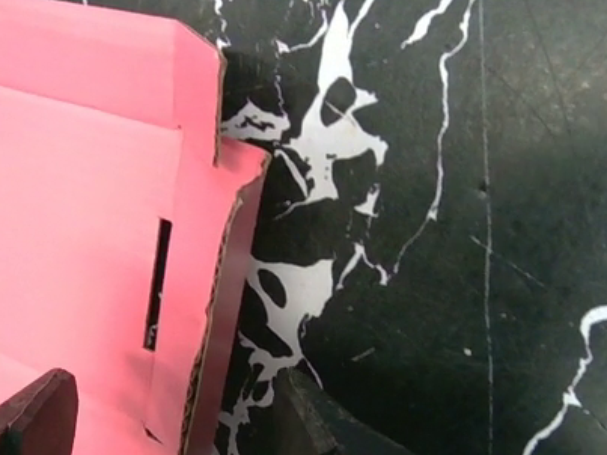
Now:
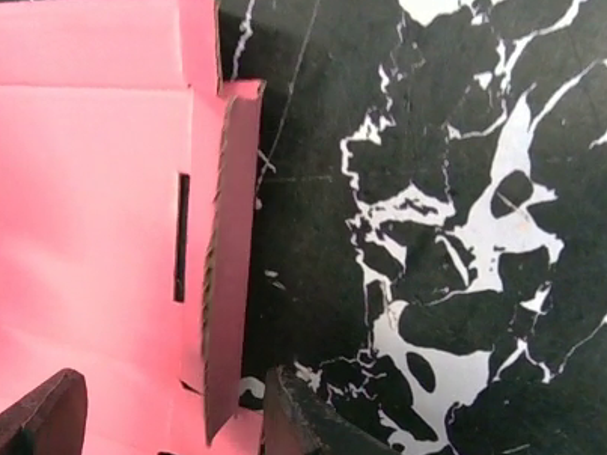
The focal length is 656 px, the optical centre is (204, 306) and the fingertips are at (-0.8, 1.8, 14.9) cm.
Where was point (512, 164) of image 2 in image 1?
[336, 72]
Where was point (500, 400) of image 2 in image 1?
[345, 307]
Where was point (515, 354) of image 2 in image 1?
[354, 259]
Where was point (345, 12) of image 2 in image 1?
out of view
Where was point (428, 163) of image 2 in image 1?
[262, 79]
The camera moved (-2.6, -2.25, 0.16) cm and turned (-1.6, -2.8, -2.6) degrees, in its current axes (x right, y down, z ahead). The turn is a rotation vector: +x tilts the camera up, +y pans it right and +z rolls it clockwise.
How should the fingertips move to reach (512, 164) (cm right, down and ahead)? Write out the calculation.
In image 1: (336, 72)
Lens distortion: small
Corrected for the turn = (336, 72) rotated by (1.6, 2.8, 2.6) degrees = (382, 55)
Disparity in x = 382 - 512 = -130 px
Pixels from centre = 382 - 204 = 178 px
Depth = (focal length × move right - pixels from centre × move ahead) / disparity = (656 × (-2.6) - 178 × 0.16) / (-130) = (-1705.6 - 28.48) / (-130) = -1734.08 / (-130) = 13.3 cm
Right of the camera = (x - centre x) × depth / focal length = (512 - 204) × 13.3 / 656 = 6.2 cm
Down from the camera = (y - centre y) × depth / focal length = (164 - 306) × 13.3 / 656 = -2.9 cm
Offset = (right, down, depth) - fingertips = (6.2, -2.9, 13.3) - (-0.8, 1.8, 14.9) = (7.0, -4.7, -1.6) cm
Would closing now pinch that exact spot? no
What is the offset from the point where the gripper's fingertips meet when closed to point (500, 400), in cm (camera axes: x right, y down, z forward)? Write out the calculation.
In image 1: (345, 307)
Lens distortion: small
Corrected for the turn = (345, 307) rotated by (1.6, 2.8, 2.6) degrees = (379, 296)
Disparity in x = 379 - 500 = -121 px
Pixels from centre = 379 - 204 = 175 px
Depth = (focal length × move right - pixels from centre × move ahead) / disparity = (656 × (-2.6) - 175 × 0.16) / (-121) = (-1705.6 - 28) / (-121) = -1733.6 / (-121) = 14.3 cm
Right of the camera = (x - centre x) × depth / focal length = (500 - 204) × 14.3 / 656 = 6.5 cm
Down from the camera = (y - centre y) × depth / focal length = (400 - 306) × 14.3 / 656 = 2.0 cm
Offset = (right, down, depth) - fingertips = (6.5, 2.0, 14.3) - (-0.8, 1.8, 14.9) = (7.3, 0.2, -0.6) cm
Would closing now pinch that exact spot? no
